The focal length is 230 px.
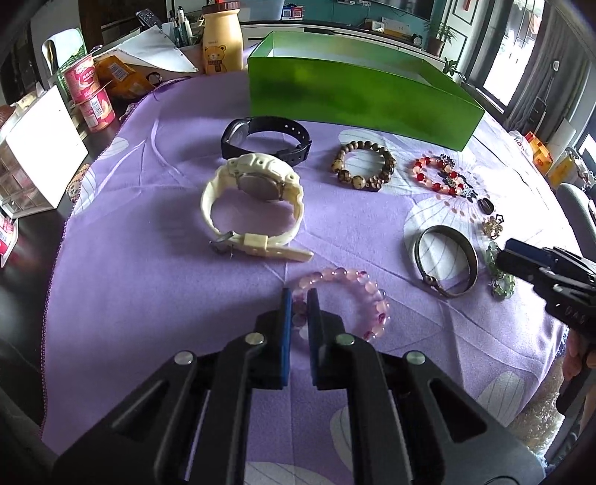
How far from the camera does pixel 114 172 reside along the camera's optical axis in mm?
170

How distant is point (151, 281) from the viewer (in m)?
0.126

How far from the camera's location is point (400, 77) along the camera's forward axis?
167 millimetres

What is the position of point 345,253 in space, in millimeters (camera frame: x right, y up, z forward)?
(31, -11, 148)

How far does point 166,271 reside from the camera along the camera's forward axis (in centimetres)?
13.0

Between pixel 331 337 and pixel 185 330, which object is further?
pixel 185 330

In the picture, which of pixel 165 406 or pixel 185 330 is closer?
pixel 165 406

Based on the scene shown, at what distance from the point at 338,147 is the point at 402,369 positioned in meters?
0.192

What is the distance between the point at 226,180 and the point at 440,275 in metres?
0.167

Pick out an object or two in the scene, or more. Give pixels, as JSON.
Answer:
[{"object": "pink bead bracelet", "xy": [369, 295]}]

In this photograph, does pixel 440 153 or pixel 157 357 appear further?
pixel 440 153

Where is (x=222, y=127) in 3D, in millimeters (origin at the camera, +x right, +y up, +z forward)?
(-78, 113, 210)

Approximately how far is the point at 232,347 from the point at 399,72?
466 mm

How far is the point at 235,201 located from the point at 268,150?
2.52 inches

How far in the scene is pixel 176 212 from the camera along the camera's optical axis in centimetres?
15.3

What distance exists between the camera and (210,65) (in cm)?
28.6

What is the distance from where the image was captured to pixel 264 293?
0.130 m

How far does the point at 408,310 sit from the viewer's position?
0.130m
